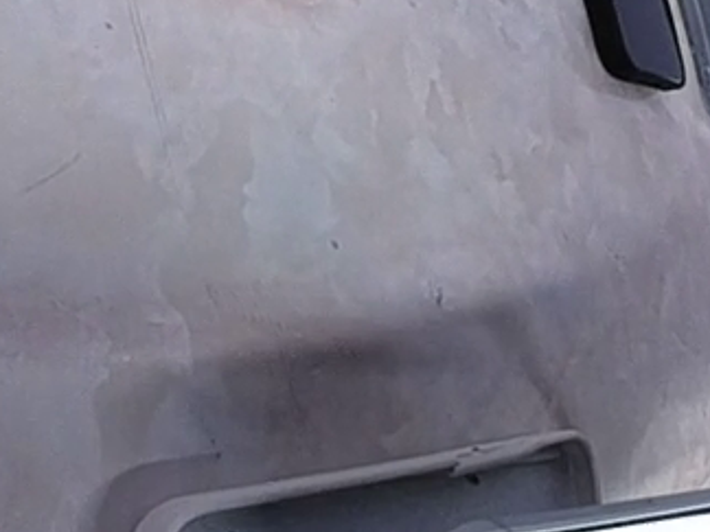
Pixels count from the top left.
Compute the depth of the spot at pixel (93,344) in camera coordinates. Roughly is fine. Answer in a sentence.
From the lens, the spot at pixel (93,344) is about 13 centimetres away.
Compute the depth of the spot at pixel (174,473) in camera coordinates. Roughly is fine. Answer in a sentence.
From the lens, the spot at pixel (174,473) is about 14 centimetres away.
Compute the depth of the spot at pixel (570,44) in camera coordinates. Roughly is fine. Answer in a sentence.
From the lens, the spot at pixel (570,44) is about 29 centimetres away.
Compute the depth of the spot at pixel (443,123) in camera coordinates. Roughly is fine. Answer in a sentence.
From the lens, the spot at pixel (443,123) is about 22 centimetres away.
